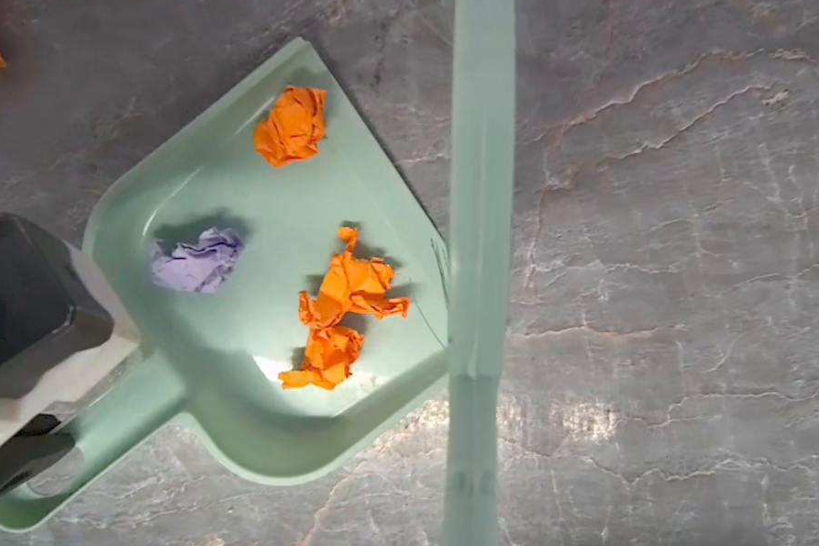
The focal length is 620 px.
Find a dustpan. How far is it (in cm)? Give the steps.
Pixel: (216, 340)
Edge pixels: (94, 209), (303, 481)
Size in pixels = sqrt((303 - 94)^2 + (481 - 209)^2) = 343 px
Real size ≈ 14.2 cm
Depth = focal length * real size / size in pixels = 620 * 14.2 / 343 = 25.7 cm
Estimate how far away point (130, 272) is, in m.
0.28
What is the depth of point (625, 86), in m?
0.26
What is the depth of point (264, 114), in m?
0.27
